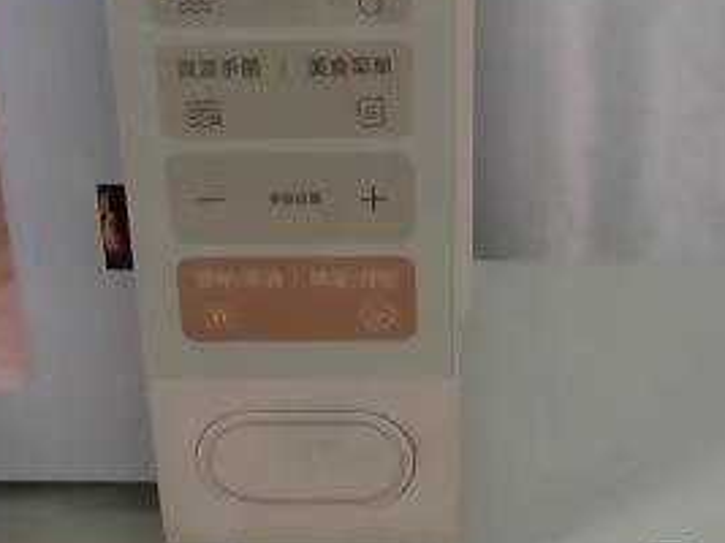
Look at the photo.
By my estimate, the button near [310, 462] is 0.28 m from the camera.
The longest visible dimension of the button near [310, 462] is 0.06 m.
